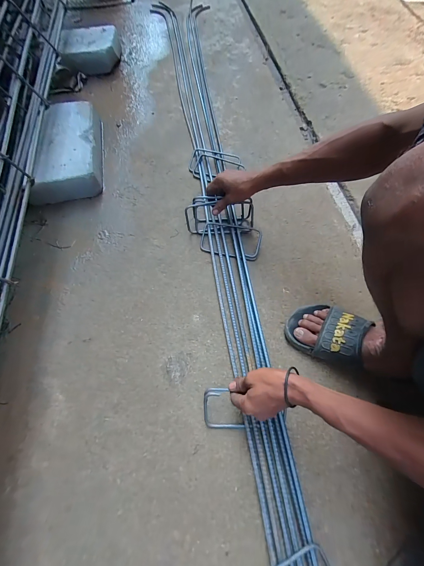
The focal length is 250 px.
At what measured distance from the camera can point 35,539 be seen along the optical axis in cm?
39.3

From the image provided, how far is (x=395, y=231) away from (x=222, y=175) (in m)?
0.41

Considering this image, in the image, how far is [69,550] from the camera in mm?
387

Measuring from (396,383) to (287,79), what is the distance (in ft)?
3.35

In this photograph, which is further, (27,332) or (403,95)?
(403,95)

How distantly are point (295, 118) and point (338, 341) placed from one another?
29.39 inches

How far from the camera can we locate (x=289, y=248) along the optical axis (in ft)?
2.00

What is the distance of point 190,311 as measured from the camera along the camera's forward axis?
55.1 centimetres

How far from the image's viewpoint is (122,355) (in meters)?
0.51

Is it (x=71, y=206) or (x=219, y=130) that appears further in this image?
(x=219, y=130)

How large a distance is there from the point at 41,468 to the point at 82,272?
1.254 ft

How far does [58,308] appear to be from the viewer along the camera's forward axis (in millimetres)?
560

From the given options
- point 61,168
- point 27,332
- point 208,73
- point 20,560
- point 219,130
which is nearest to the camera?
point 20,560

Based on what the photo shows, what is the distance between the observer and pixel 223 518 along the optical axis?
0.40 meters

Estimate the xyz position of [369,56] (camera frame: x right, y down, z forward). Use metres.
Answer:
(0.585, -0.838, 0.935)

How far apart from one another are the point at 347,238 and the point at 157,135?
65.7 cm

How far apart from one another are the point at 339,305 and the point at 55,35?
1.23 meters

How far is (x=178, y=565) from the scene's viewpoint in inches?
14.83

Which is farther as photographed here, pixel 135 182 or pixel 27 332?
pixel 135 182

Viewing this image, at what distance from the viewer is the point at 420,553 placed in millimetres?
355

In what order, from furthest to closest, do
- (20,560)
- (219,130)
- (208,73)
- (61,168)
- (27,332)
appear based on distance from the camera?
(208,73) > (219,130) > (61,168) > (27,332) > (20,560)

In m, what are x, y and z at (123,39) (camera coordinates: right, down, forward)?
(-0.380, -1.042, 1.080)

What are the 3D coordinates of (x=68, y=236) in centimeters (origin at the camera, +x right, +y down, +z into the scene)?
(-36.4, -11.7, 64.1)
